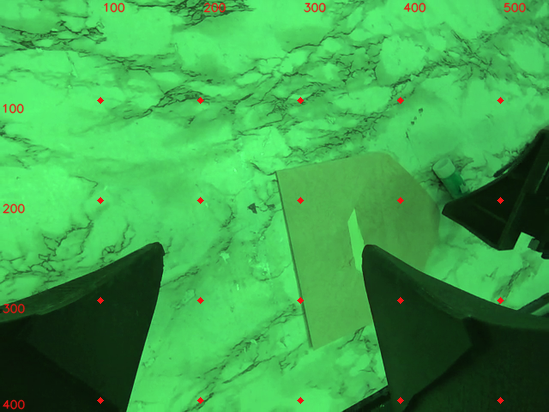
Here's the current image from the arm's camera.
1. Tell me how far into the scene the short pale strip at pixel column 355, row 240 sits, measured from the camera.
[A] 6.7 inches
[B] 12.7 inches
[B]
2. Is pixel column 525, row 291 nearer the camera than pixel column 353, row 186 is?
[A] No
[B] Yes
[A]
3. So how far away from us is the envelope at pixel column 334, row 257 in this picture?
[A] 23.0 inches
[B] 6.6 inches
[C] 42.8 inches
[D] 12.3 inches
[D]
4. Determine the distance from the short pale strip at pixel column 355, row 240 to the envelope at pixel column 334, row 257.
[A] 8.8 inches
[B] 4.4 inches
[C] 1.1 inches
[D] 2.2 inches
[C]
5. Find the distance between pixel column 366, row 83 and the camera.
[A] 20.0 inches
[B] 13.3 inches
[B]
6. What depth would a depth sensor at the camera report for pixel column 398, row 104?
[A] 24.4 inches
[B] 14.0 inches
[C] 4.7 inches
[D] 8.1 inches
[B]
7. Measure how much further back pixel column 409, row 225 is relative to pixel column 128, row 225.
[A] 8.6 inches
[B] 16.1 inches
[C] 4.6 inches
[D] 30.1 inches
[C]
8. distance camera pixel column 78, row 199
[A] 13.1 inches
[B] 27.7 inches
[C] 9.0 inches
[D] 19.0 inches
[C]
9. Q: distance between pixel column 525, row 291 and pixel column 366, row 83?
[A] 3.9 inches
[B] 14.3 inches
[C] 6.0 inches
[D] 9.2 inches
[B]
